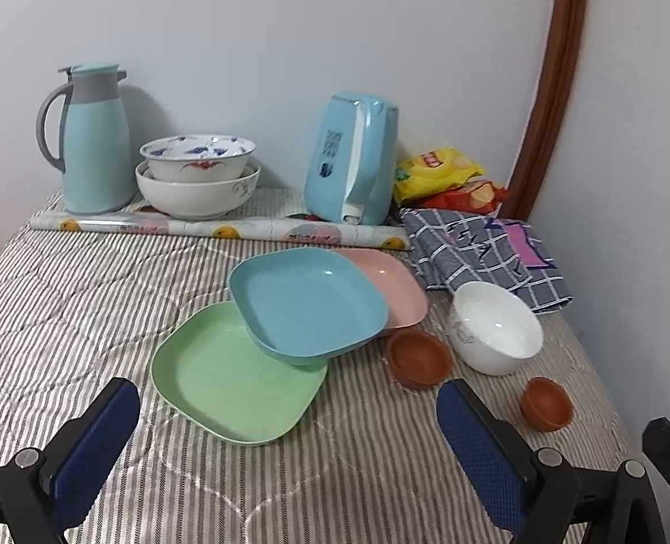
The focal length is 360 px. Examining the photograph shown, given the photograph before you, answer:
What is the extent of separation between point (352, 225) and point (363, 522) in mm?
395

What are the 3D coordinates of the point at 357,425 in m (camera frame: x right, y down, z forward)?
(0.024, 0.139, 0.303)

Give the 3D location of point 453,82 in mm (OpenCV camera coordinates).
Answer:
(244, -370, 604)

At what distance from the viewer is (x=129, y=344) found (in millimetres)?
315

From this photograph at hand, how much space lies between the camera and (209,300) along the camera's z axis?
389 millimetres

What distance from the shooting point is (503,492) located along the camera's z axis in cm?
6.8

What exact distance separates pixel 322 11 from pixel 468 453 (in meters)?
0.64

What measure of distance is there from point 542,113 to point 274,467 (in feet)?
2.63

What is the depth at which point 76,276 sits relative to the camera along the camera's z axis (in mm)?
368

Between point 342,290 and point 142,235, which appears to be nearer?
point 342,290

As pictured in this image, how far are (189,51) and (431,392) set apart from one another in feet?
2.03

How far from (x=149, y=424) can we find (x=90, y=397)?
0.07 metres

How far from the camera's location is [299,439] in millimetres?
279

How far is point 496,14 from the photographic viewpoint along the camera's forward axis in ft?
1.71

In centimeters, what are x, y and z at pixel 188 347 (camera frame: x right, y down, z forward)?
(-14.0, 7.3, 32.0)

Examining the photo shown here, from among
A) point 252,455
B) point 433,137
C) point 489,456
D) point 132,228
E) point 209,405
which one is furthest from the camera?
point 433,137

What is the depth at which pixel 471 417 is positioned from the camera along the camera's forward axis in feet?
0.30

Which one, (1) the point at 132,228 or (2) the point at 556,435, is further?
(1) the point at 132,228

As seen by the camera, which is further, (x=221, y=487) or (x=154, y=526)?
(x=221, y=487)

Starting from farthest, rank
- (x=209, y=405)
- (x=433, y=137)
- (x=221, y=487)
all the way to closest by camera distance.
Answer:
(x=433, y=137) → (x=209, y=405) → (x=221, y=487)

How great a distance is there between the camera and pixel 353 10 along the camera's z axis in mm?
496

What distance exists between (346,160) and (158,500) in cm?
47.6

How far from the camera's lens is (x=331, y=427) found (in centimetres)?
29.6
